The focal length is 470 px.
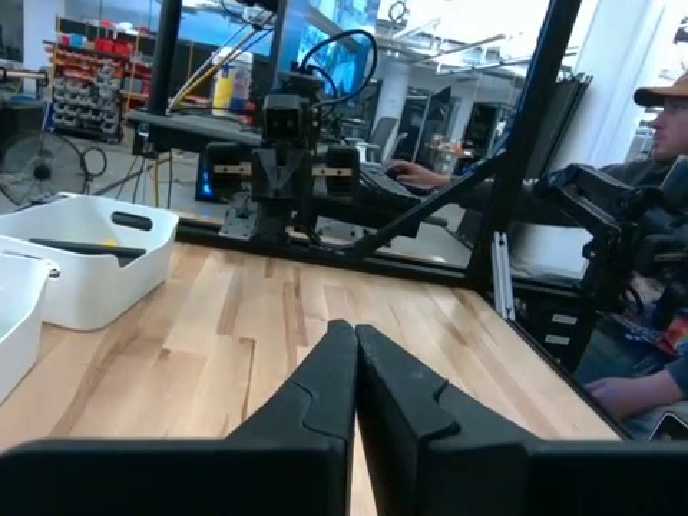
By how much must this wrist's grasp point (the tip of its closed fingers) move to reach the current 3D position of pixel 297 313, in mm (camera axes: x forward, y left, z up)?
(471, 62, -49)

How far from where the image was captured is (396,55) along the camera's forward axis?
13.754 ft

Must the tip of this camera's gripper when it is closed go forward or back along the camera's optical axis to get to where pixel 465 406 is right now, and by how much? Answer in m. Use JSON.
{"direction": "back", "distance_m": 0.042}

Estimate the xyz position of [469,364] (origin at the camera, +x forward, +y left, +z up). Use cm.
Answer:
(55.8, -14.7, -12.6)

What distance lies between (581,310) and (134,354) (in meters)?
0.671

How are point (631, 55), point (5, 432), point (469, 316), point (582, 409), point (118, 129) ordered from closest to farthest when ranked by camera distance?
1. point (5, 432)
2. point (582, 409)
3. point (469, 316)
4. point (631, 55)
5. point (118, 129)

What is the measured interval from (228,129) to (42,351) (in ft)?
2.751

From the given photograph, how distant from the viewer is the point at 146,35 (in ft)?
12.890

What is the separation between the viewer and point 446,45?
412.4 centimetres

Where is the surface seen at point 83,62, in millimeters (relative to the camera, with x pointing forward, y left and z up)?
(3791, 2217, 1667)

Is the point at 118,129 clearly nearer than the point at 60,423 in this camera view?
No

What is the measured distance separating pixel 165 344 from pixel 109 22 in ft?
14.379

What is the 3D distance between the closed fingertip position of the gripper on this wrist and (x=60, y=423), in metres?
0.309

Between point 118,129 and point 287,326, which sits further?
point 118,129

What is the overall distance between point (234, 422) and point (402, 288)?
0.432 meters

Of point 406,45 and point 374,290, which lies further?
point 406,45

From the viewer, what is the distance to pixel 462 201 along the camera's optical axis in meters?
0.878

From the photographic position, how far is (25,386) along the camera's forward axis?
34.3 cm

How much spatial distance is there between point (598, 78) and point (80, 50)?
3998mm

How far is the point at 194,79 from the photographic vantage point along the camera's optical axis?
1224 millimetres

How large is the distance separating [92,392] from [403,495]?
1.197 ft

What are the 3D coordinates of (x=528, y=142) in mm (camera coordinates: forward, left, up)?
(753, -289, 182)

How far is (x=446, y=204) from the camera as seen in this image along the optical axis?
791 mm

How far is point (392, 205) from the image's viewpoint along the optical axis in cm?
102.0

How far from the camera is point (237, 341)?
483mm

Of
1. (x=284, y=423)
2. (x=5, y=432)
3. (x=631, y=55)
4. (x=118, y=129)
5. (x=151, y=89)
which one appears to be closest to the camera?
(x=284, y=423)

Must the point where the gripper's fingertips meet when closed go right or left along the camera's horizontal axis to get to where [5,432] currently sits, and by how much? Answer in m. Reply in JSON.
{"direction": "left", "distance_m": 0.235}
